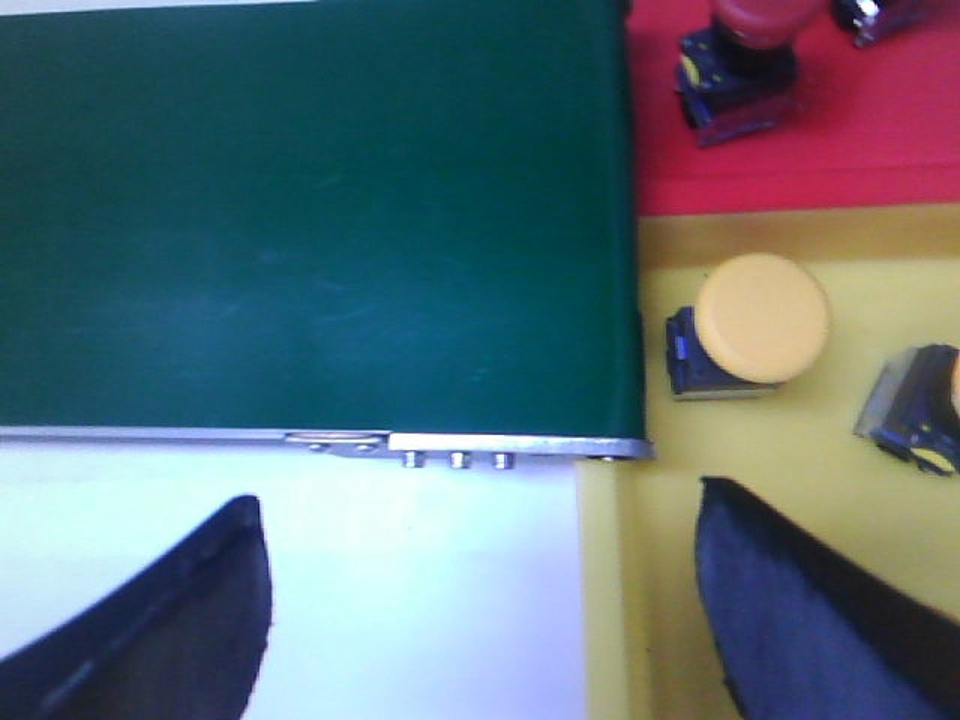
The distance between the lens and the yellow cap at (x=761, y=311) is 215 millimetres.
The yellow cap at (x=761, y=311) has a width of 37 millimetres.
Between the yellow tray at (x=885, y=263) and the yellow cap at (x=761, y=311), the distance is 110 millimetres.
